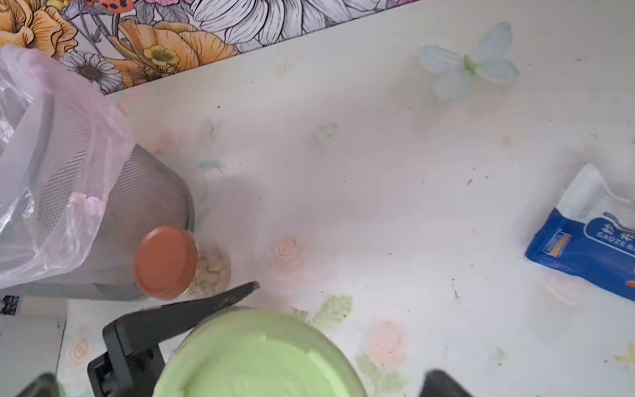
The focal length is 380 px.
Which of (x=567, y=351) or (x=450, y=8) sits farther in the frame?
(x=450, y=8)

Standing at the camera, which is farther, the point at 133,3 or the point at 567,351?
the point at 133,3

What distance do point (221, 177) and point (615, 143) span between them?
0.457 m

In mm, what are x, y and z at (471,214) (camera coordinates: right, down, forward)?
(161, 14, 460)

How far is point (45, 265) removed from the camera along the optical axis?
1.042ft

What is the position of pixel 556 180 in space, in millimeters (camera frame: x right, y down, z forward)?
(237, -20, 448)

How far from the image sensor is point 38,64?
32.1cm

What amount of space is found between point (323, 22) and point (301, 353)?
1.824ft

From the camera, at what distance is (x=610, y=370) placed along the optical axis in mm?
396

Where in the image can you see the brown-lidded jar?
(164, 262)

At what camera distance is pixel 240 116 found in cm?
58.7

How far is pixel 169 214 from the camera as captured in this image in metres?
0.496

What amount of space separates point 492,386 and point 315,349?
13.38 inches

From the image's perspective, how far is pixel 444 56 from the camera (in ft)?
1.711

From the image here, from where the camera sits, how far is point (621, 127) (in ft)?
1.468

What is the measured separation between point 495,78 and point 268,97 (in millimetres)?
298

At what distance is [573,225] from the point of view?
1.344ft

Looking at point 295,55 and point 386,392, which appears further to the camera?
point 295,55
